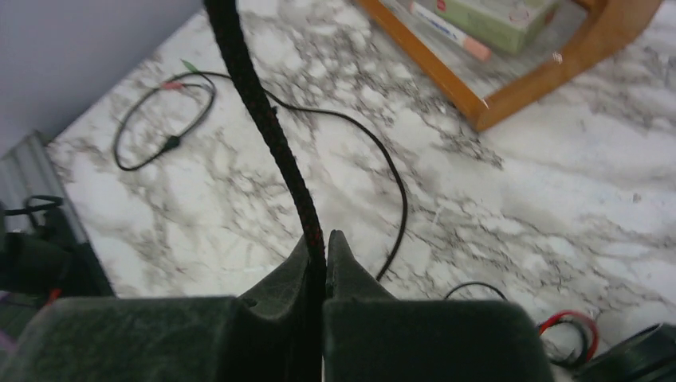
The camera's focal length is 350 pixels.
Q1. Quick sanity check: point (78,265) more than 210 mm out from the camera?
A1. Yes

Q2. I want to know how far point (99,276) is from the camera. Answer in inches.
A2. Around 16.2 in.

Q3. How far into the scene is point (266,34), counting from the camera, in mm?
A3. Somewhere near 503 mm.

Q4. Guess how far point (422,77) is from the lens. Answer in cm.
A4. It's 39.4 cm away.

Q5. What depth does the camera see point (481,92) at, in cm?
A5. I'd say 36.0 cm.

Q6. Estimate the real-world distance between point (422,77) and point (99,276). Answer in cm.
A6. They're about 44.9 cm apart.

